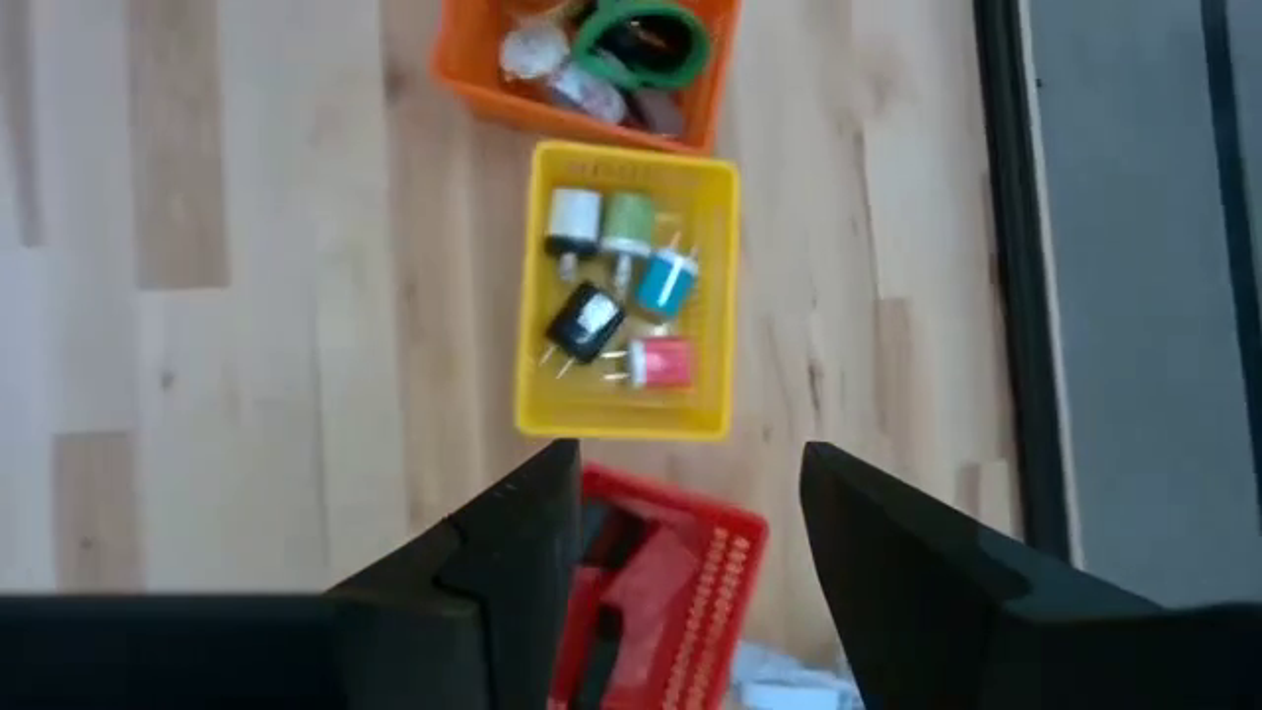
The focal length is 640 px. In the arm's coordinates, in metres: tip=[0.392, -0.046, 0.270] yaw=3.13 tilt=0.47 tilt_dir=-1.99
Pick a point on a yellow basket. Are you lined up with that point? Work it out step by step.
Yellow basket: pixel (576, 405)
Where the gripper would land: (557, 422)
Offset right in the picture ≈ 0.011 m
Offset up in the picture ≈ 0.011 m
Picture right, in the arm's axes = (cos(yaw), sin(yaw)) = (cos(3.13), sin(3.13)) = (-1.000, 0.012)
Picture up, in the arm's axes = (-sin(yaw), cos(yaw)) = (-0.012, -1.000)
Move = offset right · picture right + offset up · picture up = 0.011 · (-1.000, 0.012) + 0.011 · (-0.012, -1.000) = (-0.011, -0.011) m
New position = tip + move = (0.392, -0.046) + (-0.011, -0.011) = (0.381, -0.057) m
Length of the move = √((-0.011)² + (-0.011)²) = 0.016 m
Lined up (within 0.02 m)? 0.016 < 0.02, so yes
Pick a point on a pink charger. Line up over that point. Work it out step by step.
Pink charger: pixel (659, 355)
Where the gripper would land: (557, 422)
Offset right in the picture ≈ 0.058 m
Offset up in the picture ≈ 0.040 m
Picture right, in the arm's axes = (cos(yaw), sin(yaw)) = (cos(3.13), sin(3.13)) = (-1.000, 0.012)
Picture up, in the arm's axes = (-sin(yaw), cos(yaw)) = (-0.012, -1.000)
Move = offset right · picture right + offset up · picture up = 0.058 · (-1.000, 0.012) + 0.040 · (-0.012, -1.000) = (-0.058, -0.039) m
New position = tip + move = (0.392, -0.046) + (-0.058, -0.039) = (0.334, -0.085) m
Length of the move = √((-0.058)² + (-0.039)²) = 0.070 m
Already lined up (within 0.02 m)? 0.070 ≥ 0.02, so no
